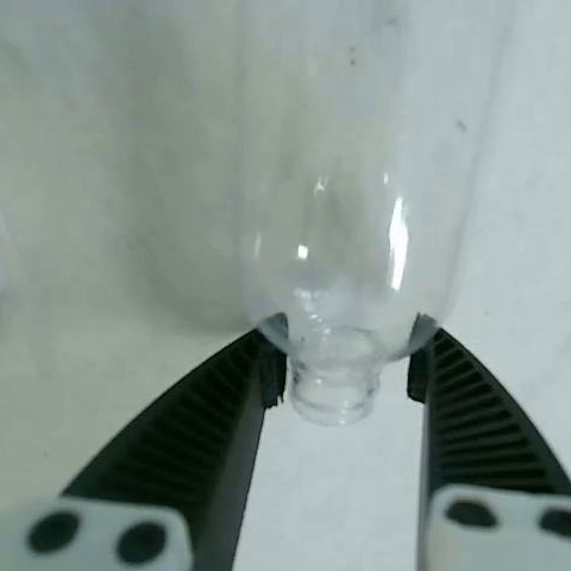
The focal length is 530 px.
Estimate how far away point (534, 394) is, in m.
0.180
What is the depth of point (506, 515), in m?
0.077
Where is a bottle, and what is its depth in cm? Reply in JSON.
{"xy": [363, 94], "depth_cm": 12.3}
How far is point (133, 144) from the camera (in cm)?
10.9
